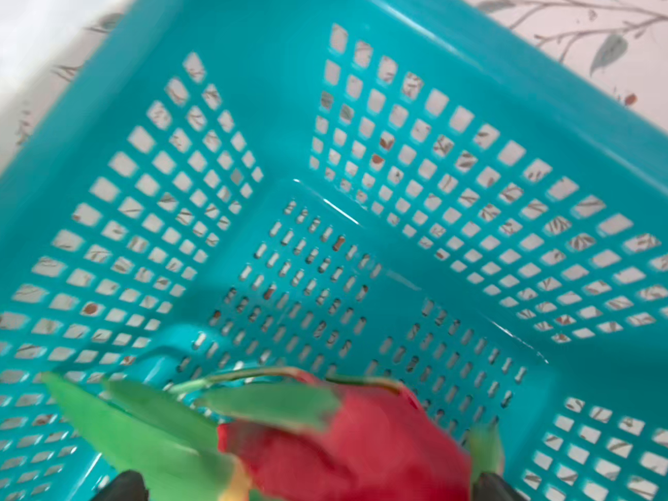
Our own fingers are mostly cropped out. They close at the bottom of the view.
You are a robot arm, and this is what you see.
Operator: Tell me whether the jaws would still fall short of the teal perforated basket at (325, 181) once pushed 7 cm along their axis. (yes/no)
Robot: Yes.
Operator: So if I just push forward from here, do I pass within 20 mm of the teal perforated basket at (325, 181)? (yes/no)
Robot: No.
